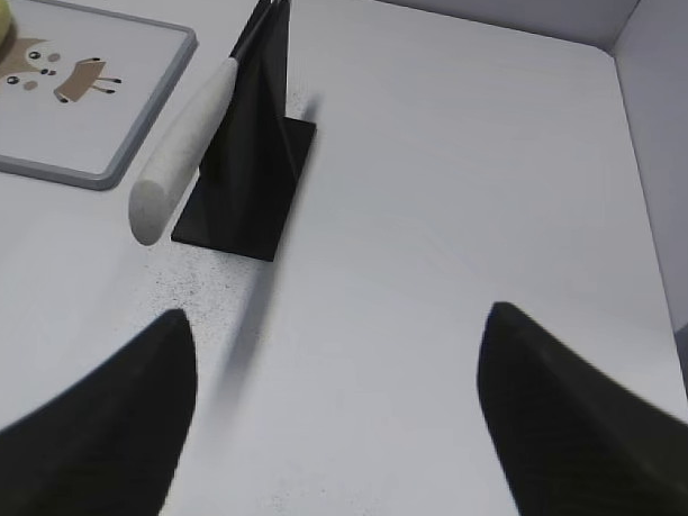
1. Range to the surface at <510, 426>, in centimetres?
10.6cm
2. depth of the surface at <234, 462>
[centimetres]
33.2cm
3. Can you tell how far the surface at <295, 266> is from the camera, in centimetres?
41.6cm
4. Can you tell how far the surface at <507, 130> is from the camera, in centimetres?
53.3cm
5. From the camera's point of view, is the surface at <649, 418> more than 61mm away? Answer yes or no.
Yes
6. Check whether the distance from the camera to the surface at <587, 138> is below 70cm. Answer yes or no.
Yes
